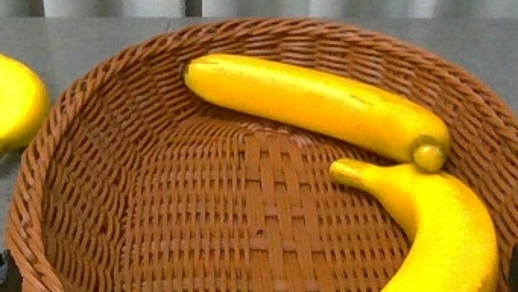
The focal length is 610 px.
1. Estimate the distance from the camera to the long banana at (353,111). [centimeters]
37.0 centimetres
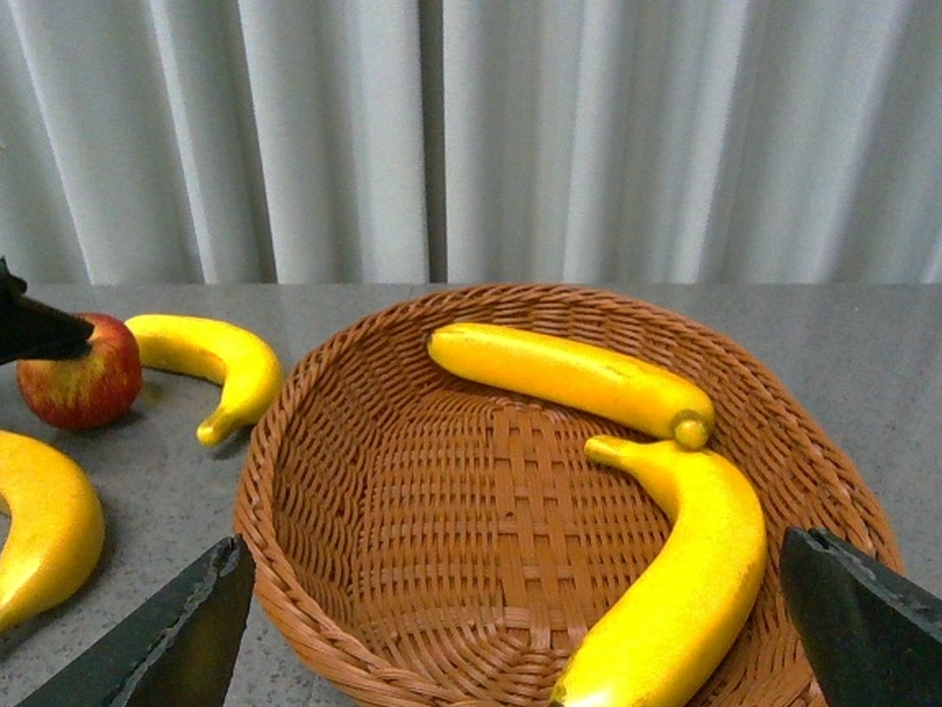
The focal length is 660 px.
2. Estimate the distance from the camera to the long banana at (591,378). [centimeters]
37.8 centimetres
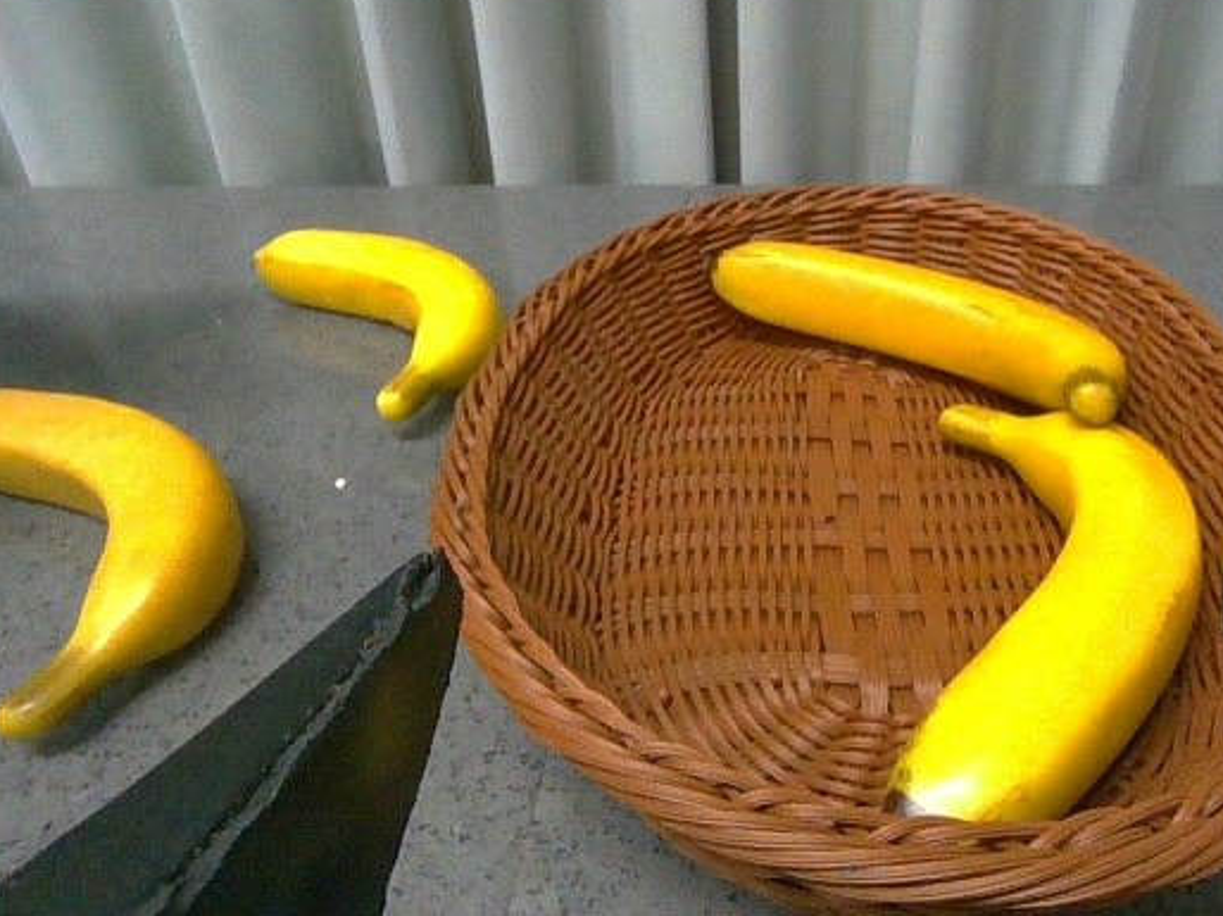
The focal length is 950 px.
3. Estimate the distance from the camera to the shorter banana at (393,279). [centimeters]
45.5 centimetres
